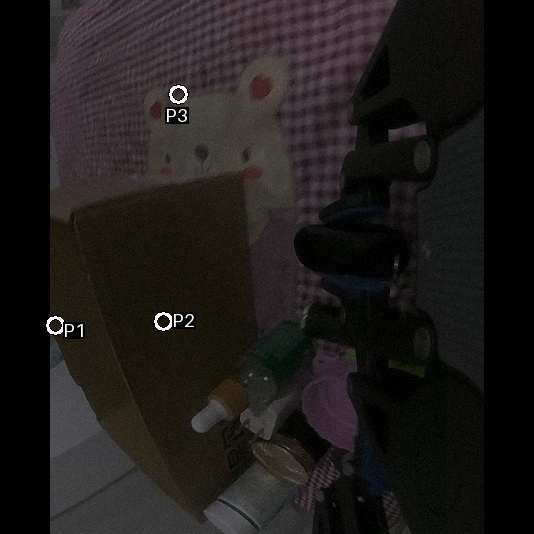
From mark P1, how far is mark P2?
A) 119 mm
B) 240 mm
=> B
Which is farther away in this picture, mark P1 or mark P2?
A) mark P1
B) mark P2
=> A
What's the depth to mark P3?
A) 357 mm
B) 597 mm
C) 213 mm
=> C
